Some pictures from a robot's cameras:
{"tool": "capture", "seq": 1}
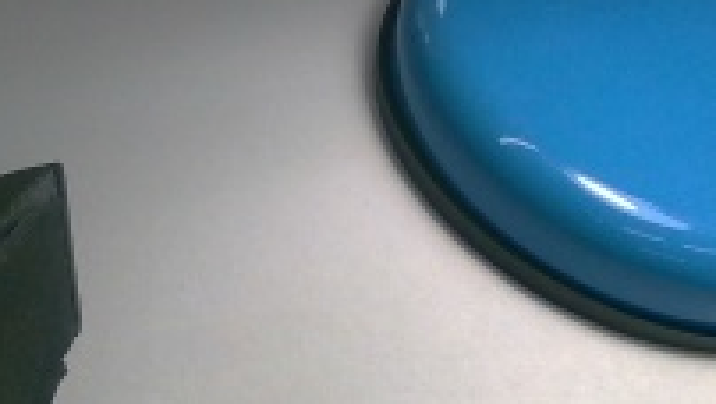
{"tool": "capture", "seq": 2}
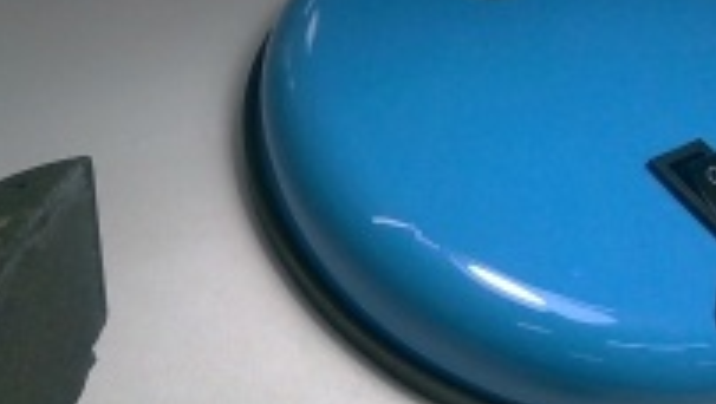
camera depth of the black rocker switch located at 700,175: 15 cm
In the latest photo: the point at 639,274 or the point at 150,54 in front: The point at 639,274
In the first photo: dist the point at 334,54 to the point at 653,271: 10 cm
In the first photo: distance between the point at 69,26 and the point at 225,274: 8 cm
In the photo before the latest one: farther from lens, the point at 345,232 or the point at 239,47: The point at 239,47
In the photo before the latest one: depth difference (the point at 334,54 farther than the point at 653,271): 5 cm
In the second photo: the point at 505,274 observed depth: 13 cm
